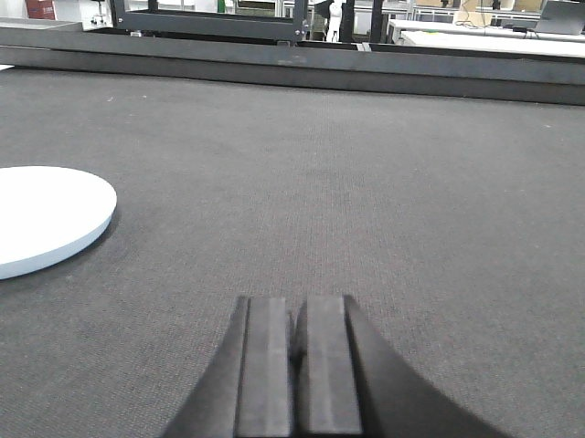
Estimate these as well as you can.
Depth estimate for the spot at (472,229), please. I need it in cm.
46.0 cm.
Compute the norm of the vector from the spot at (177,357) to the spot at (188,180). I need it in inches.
11.2 in.
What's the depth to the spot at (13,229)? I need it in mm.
398 mm.
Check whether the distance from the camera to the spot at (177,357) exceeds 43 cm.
No.
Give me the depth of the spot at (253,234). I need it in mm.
430 mm.
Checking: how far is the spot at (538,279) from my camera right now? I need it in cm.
38.6 cm.
